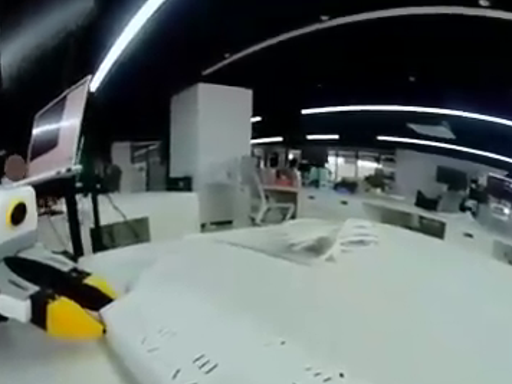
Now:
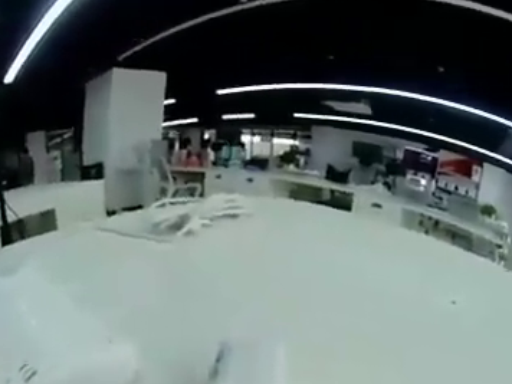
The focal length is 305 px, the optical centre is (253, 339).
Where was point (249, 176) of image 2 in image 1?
[342, 198]
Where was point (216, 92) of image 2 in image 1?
[301, 112]
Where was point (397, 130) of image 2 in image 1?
[477, 154]
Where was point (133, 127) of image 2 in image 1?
[221, 143]
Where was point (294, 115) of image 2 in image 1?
[377, 138]
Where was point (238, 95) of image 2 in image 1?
[322, 116]
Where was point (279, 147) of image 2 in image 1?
[364, 170]
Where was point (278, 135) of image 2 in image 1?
[362, 158]
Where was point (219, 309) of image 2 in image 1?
[407, 348]
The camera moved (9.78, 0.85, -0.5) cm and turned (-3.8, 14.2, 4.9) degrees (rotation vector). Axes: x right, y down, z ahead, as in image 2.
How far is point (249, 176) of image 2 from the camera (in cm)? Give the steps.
Match in image 1: (342, 198)
Lens distortion: too large to triangulate
Estimated depth ≈ 248.8 cm
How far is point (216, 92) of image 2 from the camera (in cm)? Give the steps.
Match in image 1: (301, 112)
Lens distortion: too large to triangulate
Estimated depth ≈ 380.4 cm
